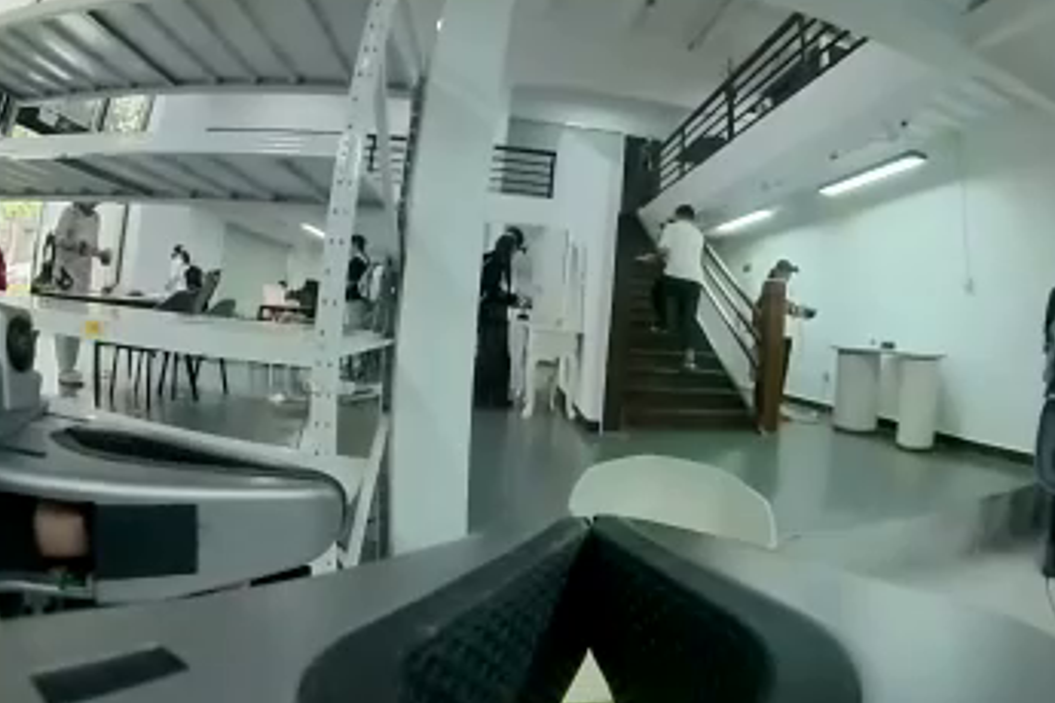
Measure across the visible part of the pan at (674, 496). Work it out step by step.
Real size ≈ 30.9 cm
Opposite edges: (578, 478), (772, 510)
Apparent size = √((772 − 578)² + (510 − 478)²) = 197 px
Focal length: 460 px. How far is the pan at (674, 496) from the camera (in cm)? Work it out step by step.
Depth = focal length × real size / apparent size = 460 × 30.9 / 197 = 72.2 cm
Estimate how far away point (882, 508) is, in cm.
211.8
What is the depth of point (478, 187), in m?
1.42
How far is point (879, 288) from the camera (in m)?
3.77
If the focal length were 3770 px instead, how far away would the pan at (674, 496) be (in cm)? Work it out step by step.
Depth = focal length × real size / apparent size = 3770 × 30.9 / 197 = 591.3 cm
